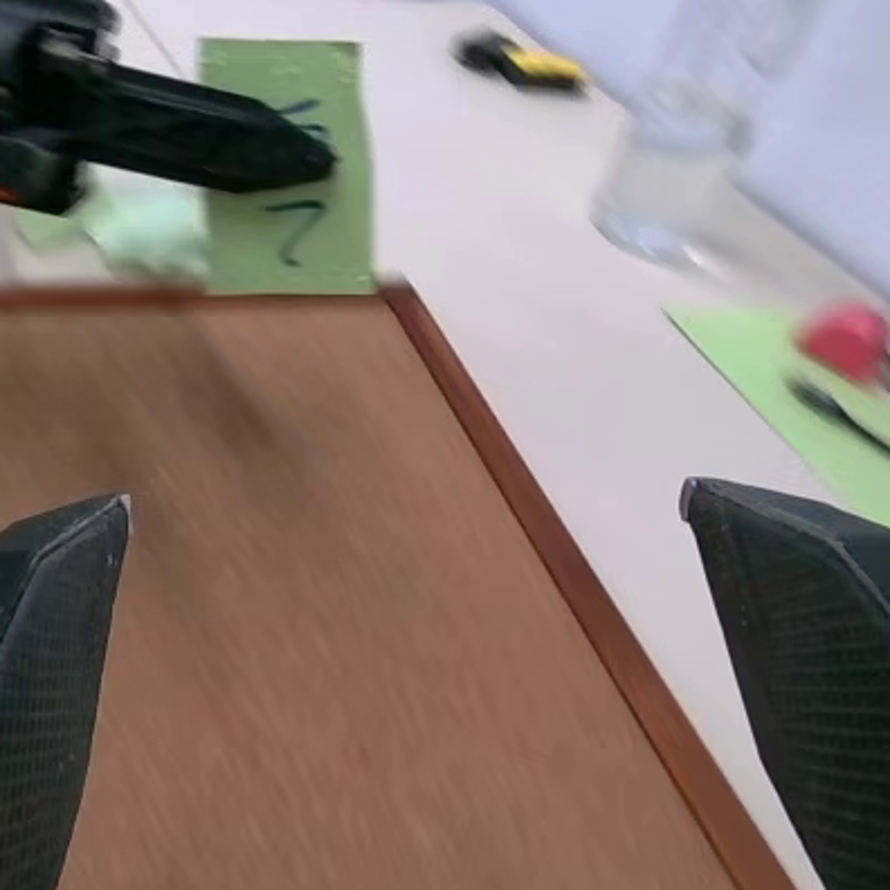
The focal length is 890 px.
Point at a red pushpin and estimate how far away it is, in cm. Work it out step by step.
Location: (843, 335)
Endpoints: (813, 320), (887, 357)
Size in pixels = sqrt((887 - 813)**2 + (357 - 320)**2) = 83 px
Real size ~ 4.4 cm
Distance = focal length * real size / size in pixels = 890 * 4.4 / 83 = 47.2 cm
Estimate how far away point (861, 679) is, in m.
0.07
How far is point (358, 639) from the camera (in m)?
0.29
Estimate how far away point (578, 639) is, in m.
0.31
